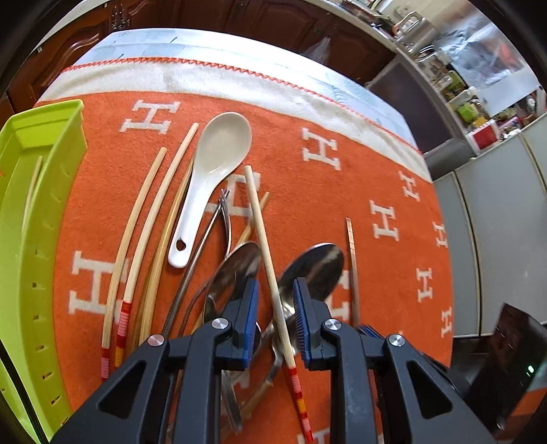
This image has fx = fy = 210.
Q: Is the point at [336, 112] further away from the camera than the wooden chopstick near [264, 246]?
A: yes
Q: Out of the spoons near [314, 270] and the point at [255, 134], which one is the farther away?
A: The point at [255, 134] lies farther out.
Q: Please estimate how far the point at [336, 112] lies from the spoons near [314, 270].
A: Just about 22.3 cm.
